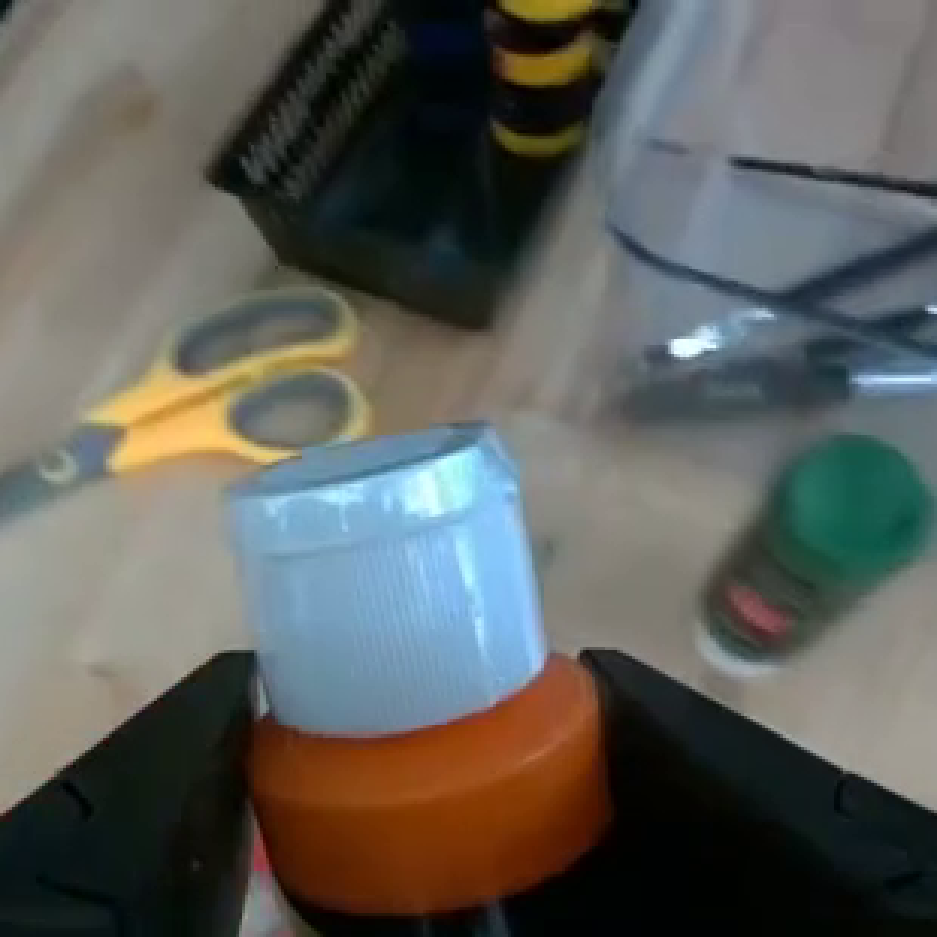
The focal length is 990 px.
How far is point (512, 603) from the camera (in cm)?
8.5
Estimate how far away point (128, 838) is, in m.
0.065
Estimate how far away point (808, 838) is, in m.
0.064
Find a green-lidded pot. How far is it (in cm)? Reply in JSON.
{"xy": [844, 527], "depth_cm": 20.6}
